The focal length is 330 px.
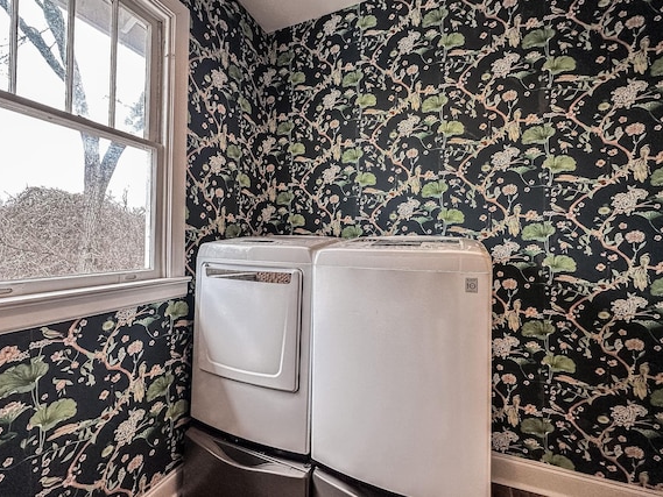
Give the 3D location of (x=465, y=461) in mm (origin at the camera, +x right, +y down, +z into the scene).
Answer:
(436, 694, 1073)

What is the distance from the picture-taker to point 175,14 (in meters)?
1.53

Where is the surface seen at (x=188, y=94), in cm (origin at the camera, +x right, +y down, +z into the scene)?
(-70, -75, 161)

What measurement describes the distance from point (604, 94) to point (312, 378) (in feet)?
5.84

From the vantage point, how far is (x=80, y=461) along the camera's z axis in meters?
1.17

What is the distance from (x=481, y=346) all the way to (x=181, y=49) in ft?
5.94

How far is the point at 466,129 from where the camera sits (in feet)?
5.59

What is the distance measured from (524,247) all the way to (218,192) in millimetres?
1615

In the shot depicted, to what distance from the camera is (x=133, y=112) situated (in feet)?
4.72

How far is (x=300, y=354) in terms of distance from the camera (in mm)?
1325

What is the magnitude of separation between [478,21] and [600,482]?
7.45 feet

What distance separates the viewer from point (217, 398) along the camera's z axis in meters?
1.48

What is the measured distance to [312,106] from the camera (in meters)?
2.07

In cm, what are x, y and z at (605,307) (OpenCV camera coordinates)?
(123, 27, 148)

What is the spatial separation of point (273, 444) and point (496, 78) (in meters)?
1.99

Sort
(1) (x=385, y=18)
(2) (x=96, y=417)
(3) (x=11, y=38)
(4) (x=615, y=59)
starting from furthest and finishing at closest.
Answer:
(1) (x=385, y=18)
(4) (x=615, y=59)
(2) (x=96, y=417)
(3) (x=11, y=38)

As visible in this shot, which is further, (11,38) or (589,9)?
(589,9)

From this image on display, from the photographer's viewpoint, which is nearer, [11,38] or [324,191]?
[11,38]

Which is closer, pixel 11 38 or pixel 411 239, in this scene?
pixel 11 38

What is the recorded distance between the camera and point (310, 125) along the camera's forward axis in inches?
81.6

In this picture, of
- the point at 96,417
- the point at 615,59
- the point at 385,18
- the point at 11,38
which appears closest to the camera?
the point at 11,38

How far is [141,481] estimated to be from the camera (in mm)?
1395

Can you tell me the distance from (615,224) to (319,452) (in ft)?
5.24
